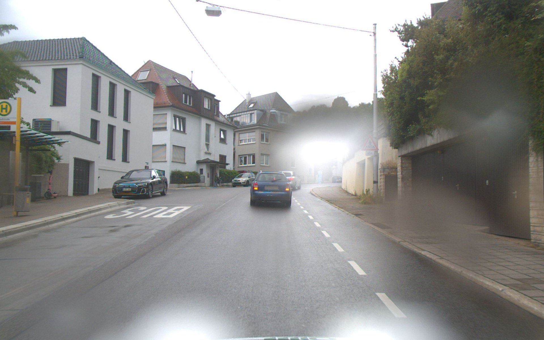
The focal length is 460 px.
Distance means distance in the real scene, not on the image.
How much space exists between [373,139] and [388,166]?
147cm

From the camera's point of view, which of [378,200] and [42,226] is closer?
[42,226]

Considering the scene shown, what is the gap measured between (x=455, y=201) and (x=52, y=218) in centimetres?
1206

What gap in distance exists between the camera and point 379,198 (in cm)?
2140

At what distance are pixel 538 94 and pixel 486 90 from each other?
1718mm

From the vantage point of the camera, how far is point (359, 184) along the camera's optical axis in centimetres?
2821

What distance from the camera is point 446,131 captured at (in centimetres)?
1375

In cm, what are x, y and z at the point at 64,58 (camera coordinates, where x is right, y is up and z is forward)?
(-1354, 660, 2922)

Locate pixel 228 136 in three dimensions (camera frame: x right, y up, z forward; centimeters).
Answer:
(-597, 371, 5707)

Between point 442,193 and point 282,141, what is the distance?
51916mm

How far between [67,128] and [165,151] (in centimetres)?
1765

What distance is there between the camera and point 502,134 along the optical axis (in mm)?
11508

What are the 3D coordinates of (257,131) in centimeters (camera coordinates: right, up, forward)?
(-260, 478, 6380)

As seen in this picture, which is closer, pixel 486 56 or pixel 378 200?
pixel 486 56

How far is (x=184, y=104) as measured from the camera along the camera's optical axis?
49.2 m

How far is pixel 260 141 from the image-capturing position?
63696 millimetres

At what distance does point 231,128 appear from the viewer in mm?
57798

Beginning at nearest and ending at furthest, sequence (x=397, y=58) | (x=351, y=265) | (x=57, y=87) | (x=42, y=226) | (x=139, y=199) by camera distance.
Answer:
(x=351, y=265)
(x=42, y=226)
(x=397, y=58)
(x=139, y=199)
(x=57, y=87)

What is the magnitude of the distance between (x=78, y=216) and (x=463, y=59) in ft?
41.2

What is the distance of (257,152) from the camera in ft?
209

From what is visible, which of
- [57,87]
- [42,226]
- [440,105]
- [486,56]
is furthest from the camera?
[57,87]

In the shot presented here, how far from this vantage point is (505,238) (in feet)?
33.3

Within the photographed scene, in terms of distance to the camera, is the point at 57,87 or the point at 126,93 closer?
the point at 57,87
